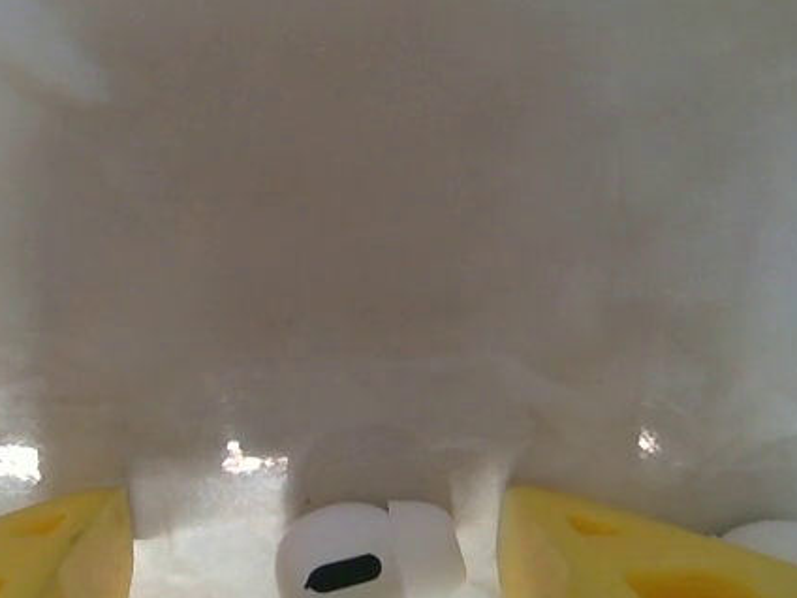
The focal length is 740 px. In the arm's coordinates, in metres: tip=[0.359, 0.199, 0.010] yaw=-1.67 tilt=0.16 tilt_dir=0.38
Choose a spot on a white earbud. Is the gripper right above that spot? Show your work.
White earbud: pixel (358, 565)
Where the gripper would land: (315, 524)
Offset right in the image ≈ 0.006 m
Offset up in the image ≈ 0.004 m
Image right, in the arm's axes = (cos(yaw), sin(yaw)) = (cos(-1.67), sin(-1.67)) = (-0.099, -0.995)
Image up, in the arm's axes = (-sin(yaw), cos(yaw)) = (0.995, -0.099)
Move = offset right · image right + offset up · image up = 0.006 · (-0.099, -0.995) + 0.004 · (0.995, -0.099) = (0.003, -0.006) m
New position = tip + move = (0.359, 0.199) + (0.003, -0.006) = (0.362, 0.193) m
Distance to move = √(0.003² + (-0.006)²) = 0.007 m
Lined up (within 0.02 m)? 0.007 < 0.02, so yes
